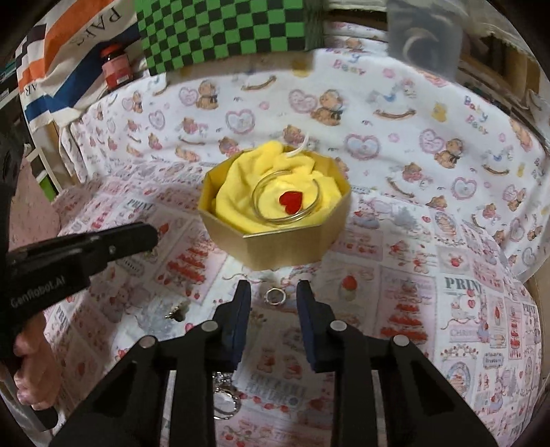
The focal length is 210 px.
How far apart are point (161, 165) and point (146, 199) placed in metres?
0.088

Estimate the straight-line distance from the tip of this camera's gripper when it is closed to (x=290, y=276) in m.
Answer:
0.026

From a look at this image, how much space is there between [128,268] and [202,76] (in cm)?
20.8

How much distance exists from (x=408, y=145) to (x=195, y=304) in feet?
0.766

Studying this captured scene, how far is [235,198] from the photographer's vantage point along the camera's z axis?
7.08 inches

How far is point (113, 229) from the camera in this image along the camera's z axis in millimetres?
109

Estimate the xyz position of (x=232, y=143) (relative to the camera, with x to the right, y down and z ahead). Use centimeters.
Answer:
(-5.0, -10.6, 23.4)

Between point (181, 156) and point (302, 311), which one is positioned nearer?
point (302, 311)

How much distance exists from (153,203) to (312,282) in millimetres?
194

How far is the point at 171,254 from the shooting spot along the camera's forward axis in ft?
0.558

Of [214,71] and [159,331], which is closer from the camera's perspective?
[159,331]

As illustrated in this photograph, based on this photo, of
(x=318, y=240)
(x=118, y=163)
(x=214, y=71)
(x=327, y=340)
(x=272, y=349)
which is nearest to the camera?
(x=327, y=340)

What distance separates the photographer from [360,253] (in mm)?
162

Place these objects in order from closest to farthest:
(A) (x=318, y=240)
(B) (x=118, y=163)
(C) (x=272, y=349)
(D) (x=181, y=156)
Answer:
1. (C) (x=272, y=349)
2. (A) (x=318, y=240)
3. (D) (x=181, y=156)
4. (B) (x=118, y=163)

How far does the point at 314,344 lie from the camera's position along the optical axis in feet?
0.235

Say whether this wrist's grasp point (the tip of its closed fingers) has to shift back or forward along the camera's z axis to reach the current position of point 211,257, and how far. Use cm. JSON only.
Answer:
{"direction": "forward", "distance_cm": 3.9}

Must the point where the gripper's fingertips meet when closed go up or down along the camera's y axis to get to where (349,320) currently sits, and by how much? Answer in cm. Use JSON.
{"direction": "down", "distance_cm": 2.3}

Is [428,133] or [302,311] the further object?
[428,133]

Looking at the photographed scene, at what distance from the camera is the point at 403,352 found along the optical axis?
0.058 meters

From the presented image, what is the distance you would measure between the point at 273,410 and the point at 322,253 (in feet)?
0.386

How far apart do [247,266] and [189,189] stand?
0.129m

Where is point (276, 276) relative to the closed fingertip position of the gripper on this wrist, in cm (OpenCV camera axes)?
(0.1, -0.3, 2.4)

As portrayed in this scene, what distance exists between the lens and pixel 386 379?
0.055 meters

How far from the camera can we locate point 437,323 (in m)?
0.111

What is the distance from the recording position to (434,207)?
0.195 meters

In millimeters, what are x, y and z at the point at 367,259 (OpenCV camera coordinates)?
(75, 22, 157)

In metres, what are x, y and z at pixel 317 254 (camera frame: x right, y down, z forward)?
(0.032, 0.017, 0.152)
